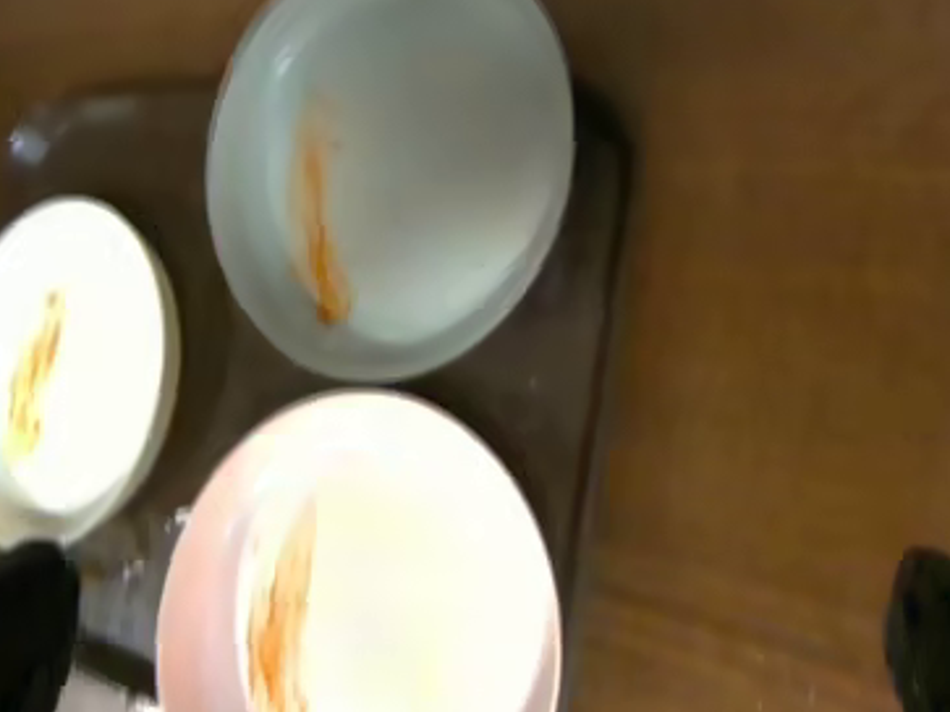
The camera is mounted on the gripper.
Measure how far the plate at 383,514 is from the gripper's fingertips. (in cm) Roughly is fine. 27 centimeters
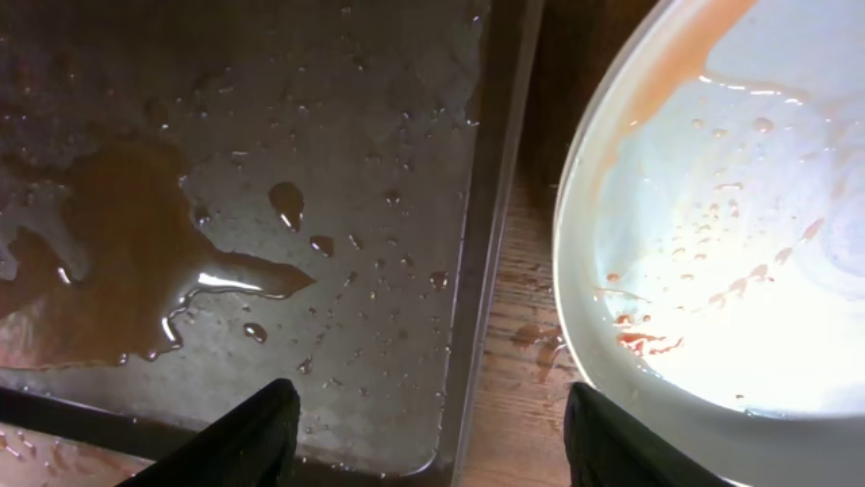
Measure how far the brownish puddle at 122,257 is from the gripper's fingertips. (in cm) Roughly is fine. 18 centimeters
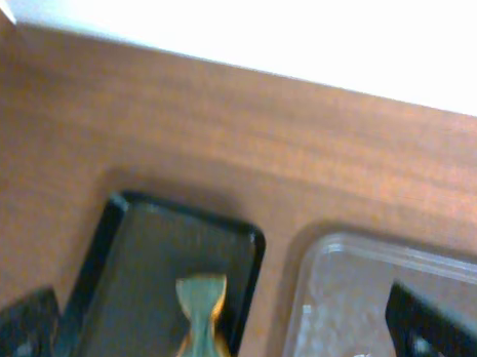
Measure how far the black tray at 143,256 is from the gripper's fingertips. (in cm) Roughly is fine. 32 centimeters
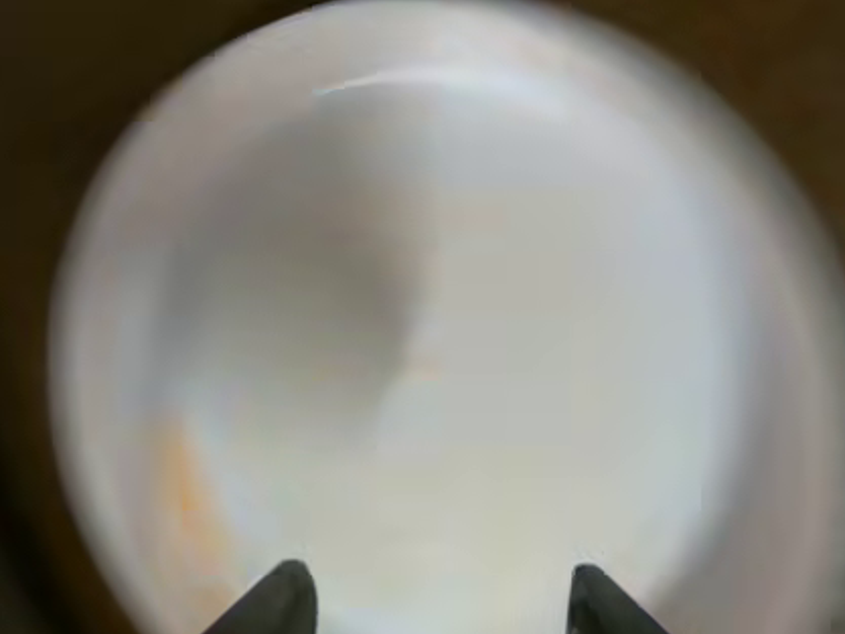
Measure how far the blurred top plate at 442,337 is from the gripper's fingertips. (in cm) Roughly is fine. 8 centimeters
